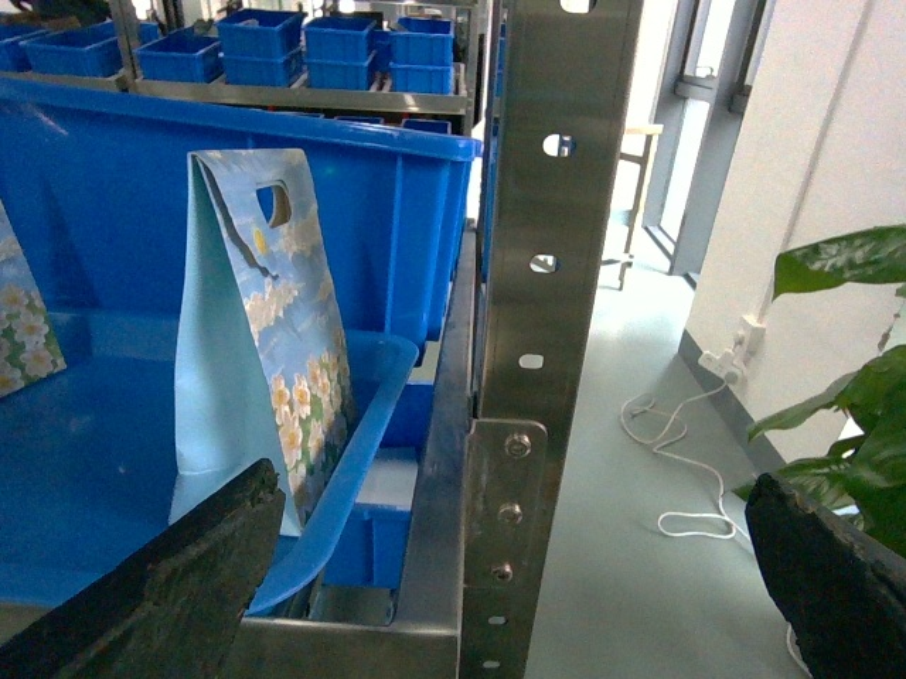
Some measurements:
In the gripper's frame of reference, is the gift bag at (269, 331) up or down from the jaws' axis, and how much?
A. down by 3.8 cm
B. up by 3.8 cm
A.
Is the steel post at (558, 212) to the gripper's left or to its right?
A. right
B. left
A.
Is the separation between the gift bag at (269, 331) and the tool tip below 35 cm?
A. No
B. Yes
B.
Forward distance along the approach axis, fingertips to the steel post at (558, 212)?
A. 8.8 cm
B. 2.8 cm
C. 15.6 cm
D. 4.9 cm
C.
